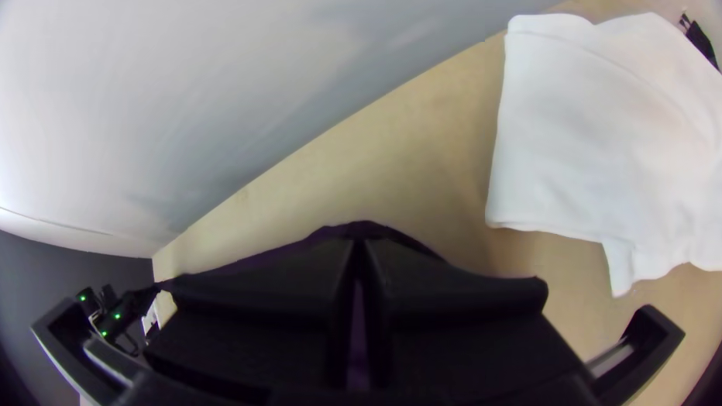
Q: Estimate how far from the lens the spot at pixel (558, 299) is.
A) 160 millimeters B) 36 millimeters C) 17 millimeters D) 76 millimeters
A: A) 160 millimeters
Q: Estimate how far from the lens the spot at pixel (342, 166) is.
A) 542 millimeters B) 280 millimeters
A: B) 280 millimeters
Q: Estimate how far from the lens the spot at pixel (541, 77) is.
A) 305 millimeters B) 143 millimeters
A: B) 143 millimeters
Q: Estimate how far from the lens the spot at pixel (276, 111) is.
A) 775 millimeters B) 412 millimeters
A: B) 412 millimeters
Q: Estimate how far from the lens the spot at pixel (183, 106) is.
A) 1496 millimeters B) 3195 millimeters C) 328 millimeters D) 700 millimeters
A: C) 328 millimeters
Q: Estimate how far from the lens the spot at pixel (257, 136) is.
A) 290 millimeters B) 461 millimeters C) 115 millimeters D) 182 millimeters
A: B) 461 millimeters
